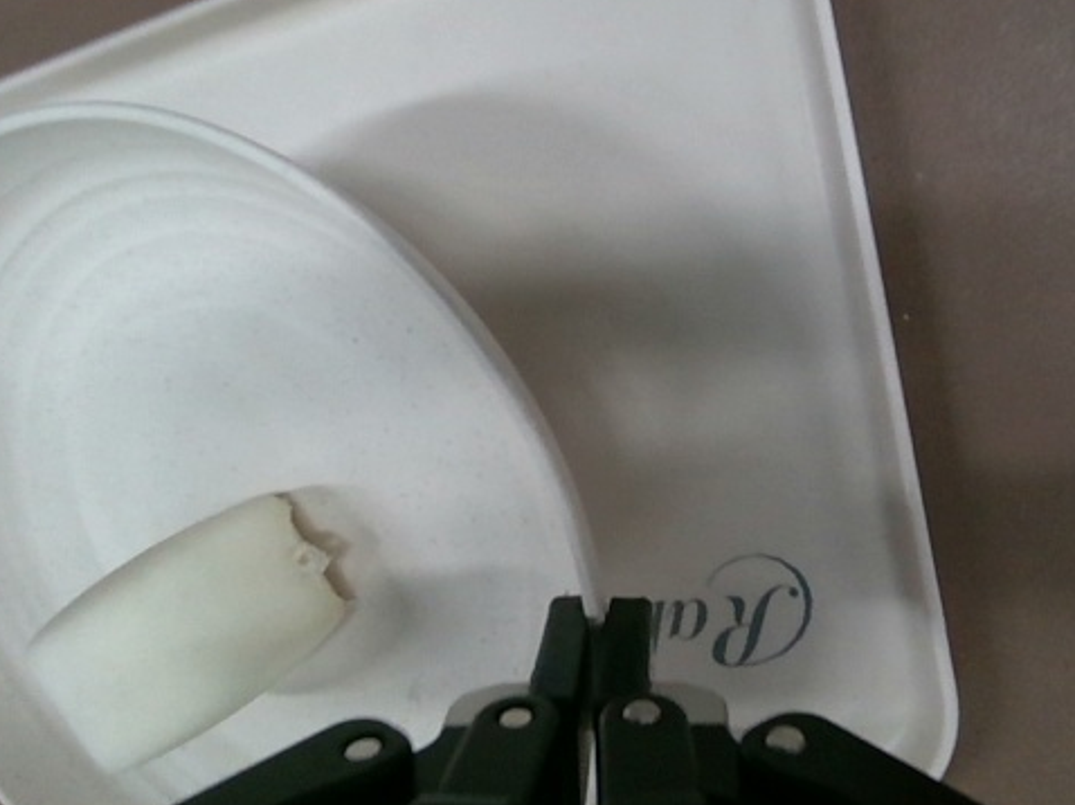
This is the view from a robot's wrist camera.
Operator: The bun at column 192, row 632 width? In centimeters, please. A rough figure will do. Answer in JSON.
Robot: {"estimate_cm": 4}
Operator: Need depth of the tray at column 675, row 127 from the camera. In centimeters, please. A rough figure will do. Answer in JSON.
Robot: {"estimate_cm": 19}
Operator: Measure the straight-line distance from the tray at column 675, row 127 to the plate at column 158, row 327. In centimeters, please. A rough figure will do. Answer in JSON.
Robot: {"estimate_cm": 12}
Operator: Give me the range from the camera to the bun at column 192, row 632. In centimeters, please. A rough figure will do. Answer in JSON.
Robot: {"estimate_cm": 17}
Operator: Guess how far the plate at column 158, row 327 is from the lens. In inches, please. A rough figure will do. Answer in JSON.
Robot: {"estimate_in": 7}
